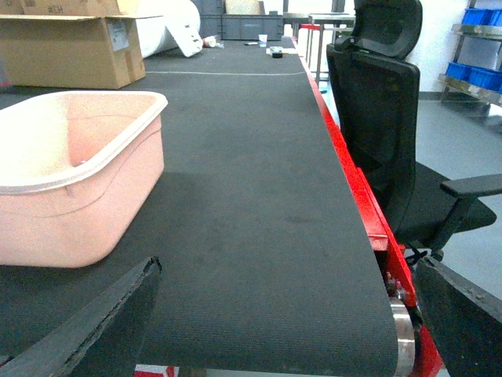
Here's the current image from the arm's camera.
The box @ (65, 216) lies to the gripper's left.
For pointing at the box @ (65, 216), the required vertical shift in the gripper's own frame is down.
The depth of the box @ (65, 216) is 32.3 centimetres.
